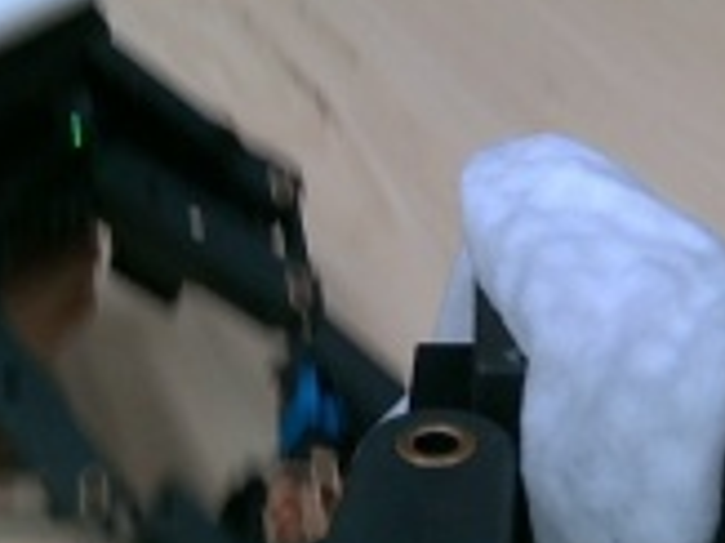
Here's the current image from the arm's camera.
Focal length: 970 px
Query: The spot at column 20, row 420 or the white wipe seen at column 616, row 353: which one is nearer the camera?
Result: That would be the white wipe seen at column 616, row 353.
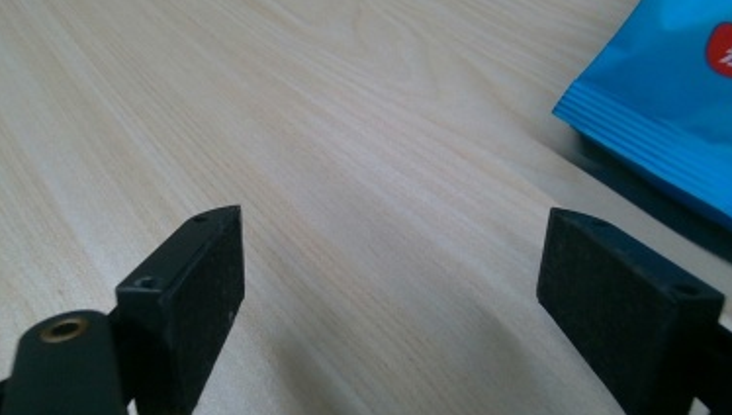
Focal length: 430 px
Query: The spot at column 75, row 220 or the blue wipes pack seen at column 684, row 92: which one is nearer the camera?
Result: That would be the blue wipes pack seen at column 684, row 92.
